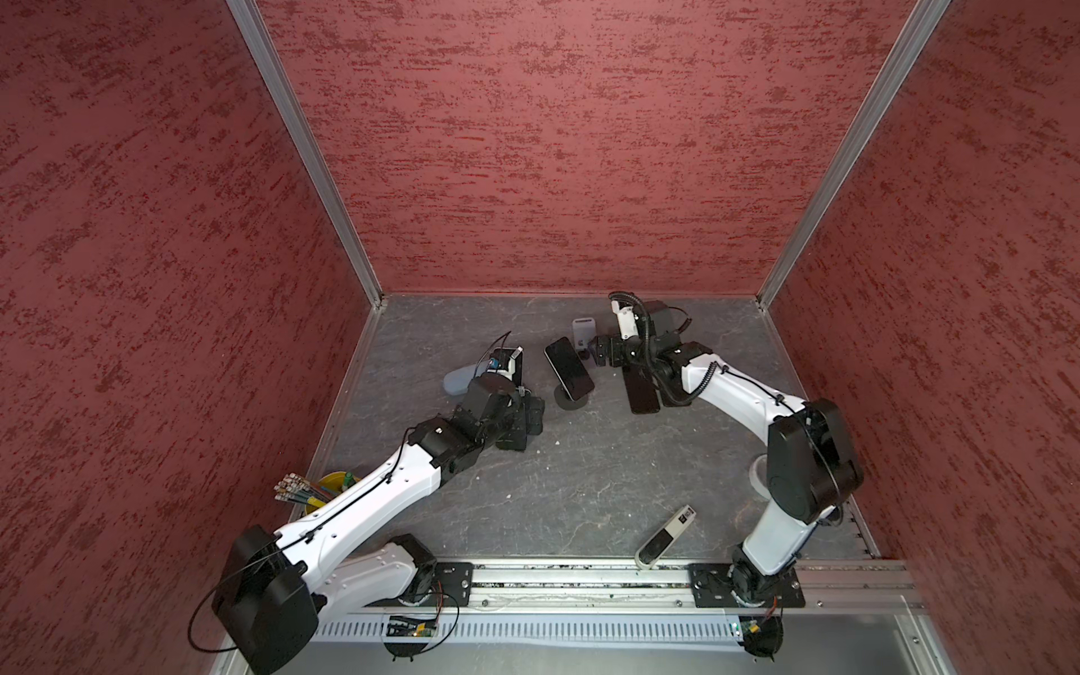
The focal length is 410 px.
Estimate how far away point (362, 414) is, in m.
0.983
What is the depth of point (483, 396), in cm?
58.8
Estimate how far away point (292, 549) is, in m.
0.416
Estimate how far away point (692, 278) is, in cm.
121.1
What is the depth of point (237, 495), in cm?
72.4
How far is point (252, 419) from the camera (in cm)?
76.0
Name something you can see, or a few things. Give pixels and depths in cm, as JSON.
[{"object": "silver black remote device", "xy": [649, 556], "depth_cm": 74.1}, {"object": "aluminium front rail", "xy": [396, 587], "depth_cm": 61.3}, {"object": "dark round stand", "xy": [564, 400], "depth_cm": 97.1}]
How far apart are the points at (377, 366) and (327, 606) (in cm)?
67.7
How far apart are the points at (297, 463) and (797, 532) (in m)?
0.965
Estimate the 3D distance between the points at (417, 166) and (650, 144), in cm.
53.5
